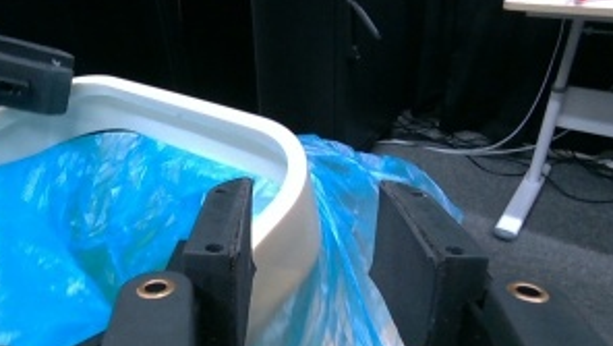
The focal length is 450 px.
Input: Give me the depth of the surface at (x=355, y=48). (in cm) Roughly is fine.
Output: The camera is 150 cm from the surface at (x=355, y=48).
Input: Give me the depth of the surface at (x=232, y=112). (in cm) Roughly is fine.
Output: The camera is 19 cm from the surface at (x=232, y=112).
Input: Give me the depth of the surface at (x=510, y=231). (in cm) Roughly is fine.
Output: The camera is 149 cm from the surface at (x=510, y=231).
